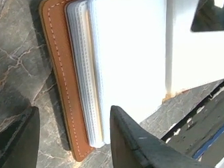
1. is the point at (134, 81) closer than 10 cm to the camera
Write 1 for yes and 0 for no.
0
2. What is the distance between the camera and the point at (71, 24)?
13.2 cm.
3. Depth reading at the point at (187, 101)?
25.6 cm.
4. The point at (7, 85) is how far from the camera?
13.3 cm.
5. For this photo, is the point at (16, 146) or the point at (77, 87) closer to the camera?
The point at (16, 146).
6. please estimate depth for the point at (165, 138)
26.0 cm.
